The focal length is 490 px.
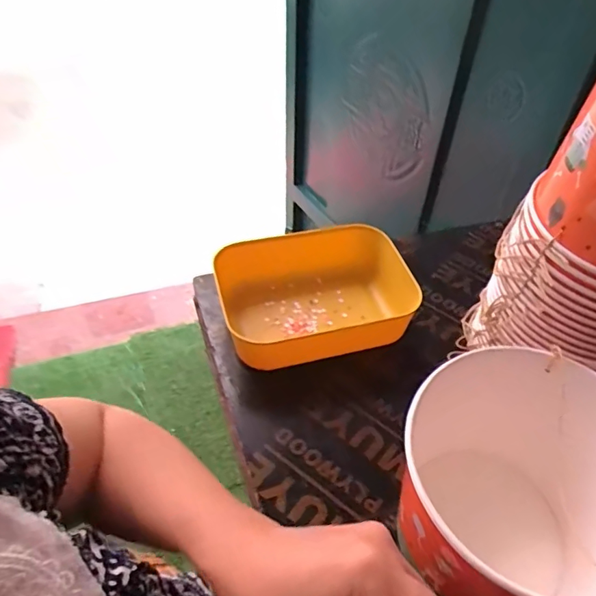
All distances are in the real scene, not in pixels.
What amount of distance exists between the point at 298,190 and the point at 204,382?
24.51 inches

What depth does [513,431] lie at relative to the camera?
361 millimetres

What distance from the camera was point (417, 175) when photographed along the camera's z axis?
3.061 ft

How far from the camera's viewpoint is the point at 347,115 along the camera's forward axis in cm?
113.0

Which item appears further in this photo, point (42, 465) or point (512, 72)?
point (512, 72)

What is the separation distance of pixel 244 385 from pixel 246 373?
0.01 metres

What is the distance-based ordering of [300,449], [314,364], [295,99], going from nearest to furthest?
[300,449], [314,364], [295,99]

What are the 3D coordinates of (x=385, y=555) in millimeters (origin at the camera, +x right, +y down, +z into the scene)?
(41, 122, 220)

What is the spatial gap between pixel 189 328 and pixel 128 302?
0.25 metres

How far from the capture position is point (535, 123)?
0.68m

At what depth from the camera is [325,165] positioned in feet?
4.21

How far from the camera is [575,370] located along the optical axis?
0.32 metres

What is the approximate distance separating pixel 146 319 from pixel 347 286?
1.23 metres

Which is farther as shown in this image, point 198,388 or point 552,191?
point 198,388

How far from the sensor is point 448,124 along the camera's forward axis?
2.595 feet

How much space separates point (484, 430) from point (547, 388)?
0.206 feet

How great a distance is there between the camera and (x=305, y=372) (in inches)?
18.62

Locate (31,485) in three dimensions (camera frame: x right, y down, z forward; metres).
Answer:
(-0.151, 0.108, 0.285)

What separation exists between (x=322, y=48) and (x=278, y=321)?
0.75 meters

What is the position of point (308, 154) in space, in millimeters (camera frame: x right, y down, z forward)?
(31, -360, 1277)

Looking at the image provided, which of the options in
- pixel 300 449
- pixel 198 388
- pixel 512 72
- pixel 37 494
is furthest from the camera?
pixel 198 388

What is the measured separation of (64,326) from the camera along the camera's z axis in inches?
64.97

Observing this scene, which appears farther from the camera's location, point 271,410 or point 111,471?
point 271,410
